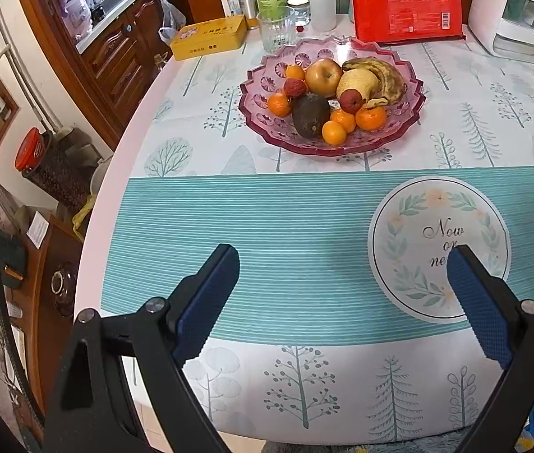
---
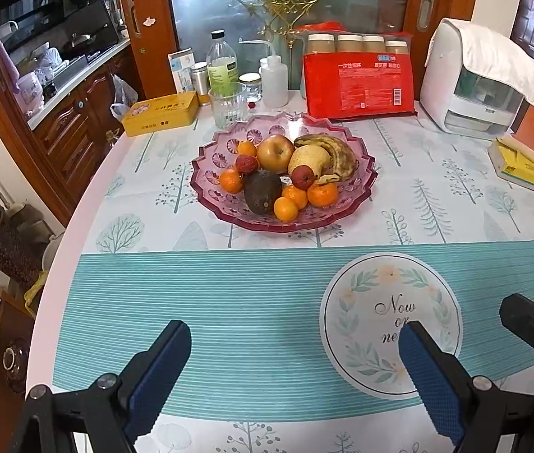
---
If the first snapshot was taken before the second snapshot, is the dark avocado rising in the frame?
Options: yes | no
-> no
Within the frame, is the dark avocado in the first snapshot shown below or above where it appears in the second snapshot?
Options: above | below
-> above
